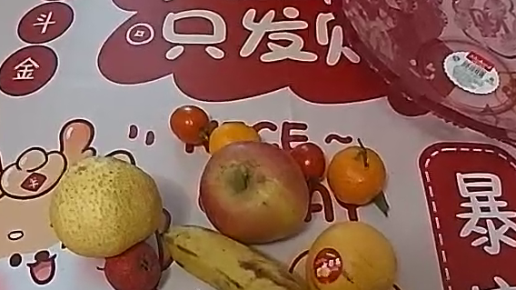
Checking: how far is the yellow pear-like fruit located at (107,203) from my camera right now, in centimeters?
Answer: Around 30.2 centimeters.
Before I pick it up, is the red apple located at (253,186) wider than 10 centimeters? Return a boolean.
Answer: False
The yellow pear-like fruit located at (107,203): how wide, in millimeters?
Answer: Around 64 millimeters.
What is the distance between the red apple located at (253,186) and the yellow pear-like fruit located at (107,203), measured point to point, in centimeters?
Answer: Around 8.5 centimeters.
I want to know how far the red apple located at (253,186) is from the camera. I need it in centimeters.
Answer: Around 32.4 centimeters.
